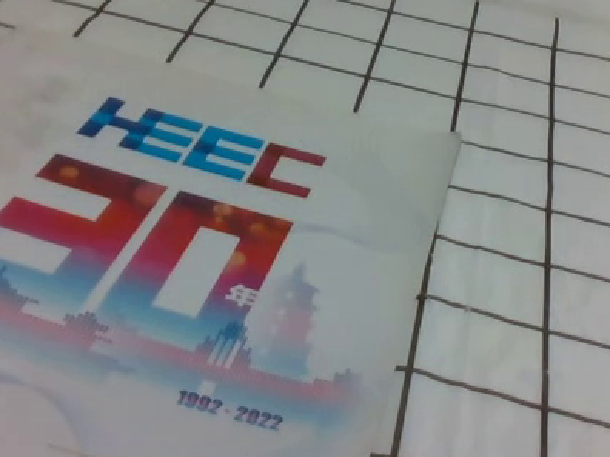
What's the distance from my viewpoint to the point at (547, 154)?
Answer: 44.9 centimeters
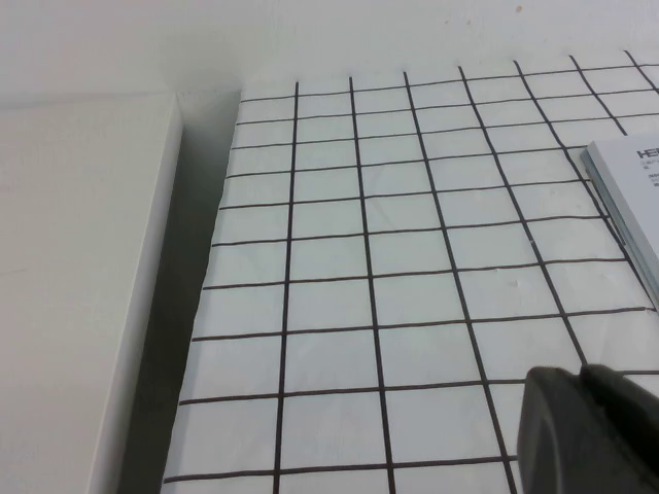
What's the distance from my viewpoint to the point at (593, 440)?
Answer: 8.4 centimeters
